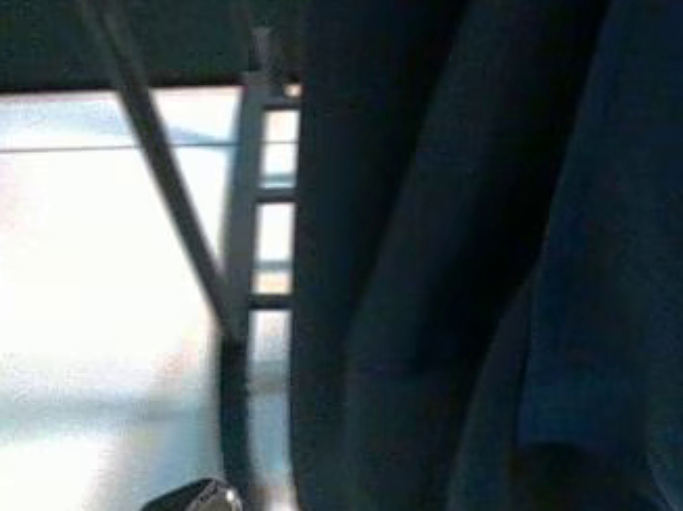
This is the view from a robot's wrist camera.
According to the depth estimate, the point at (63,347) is 34.2in from the camera.
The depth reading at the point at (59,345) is 34.3in.
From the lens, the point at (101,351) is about 34.0in away.
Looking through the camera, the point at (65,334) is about 34.5in away.
